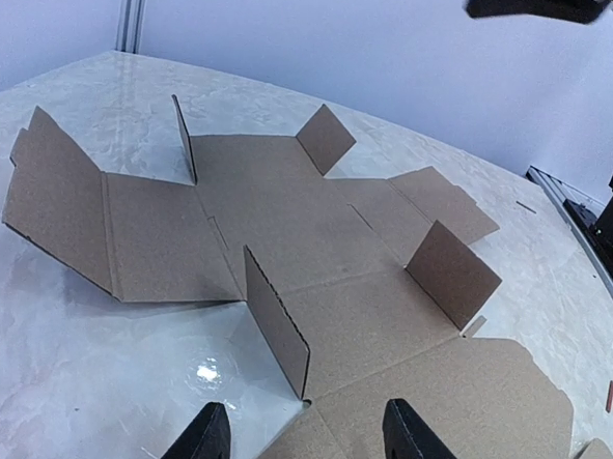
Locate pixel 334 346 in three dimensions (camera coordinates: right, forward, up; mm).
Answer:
(13, 168, -56)

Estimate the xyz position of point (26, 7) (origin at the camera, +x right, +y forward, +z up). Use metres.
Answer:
(-0.328, 0.286, 0.265)

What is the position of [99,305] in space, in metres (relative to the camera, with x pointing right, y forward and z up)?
(-0.095, 0.147, -0.034)

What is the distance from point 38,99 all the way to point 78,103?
0.05m

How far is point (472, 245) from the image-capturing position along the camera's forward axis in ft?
0.93

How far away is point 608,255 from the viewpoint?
0.35 metres

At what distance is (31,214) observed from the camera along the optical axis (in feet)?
0.37

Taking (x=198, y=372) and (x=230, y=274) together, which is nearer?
(x=198, y=372)

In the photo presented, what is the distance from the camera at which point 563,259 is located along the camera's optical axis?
318 mm

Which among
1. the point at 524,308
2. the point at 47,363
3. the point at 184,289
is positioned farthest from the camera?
the point at 524,308

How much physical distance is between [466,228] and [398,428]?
24.4 cm

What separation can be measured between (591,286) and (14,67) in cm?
69.2

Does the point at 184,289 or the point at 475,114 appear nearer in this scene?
the point at 184,289

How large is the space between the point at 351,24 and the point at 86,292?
493 mm

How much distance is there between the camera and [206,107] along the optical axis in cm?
35.7

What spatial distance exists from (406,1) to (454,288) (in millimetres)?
438

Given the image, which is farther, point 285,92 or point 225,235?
point 285,92

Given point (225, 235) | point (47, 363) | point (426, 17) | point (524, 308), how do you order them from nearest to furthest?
point (47, 363) < point (225, 235) < point (524, 308) < point (426, 17)

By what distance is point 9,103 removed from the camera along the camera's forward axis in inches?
10.73

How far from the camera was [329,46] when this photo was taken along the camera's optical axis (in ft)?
1.64

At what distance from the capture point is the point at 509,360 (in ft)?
0.62

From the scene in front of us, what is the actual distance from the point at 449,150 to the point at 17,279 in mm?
486

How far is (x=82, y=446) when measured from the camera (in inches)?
3.83
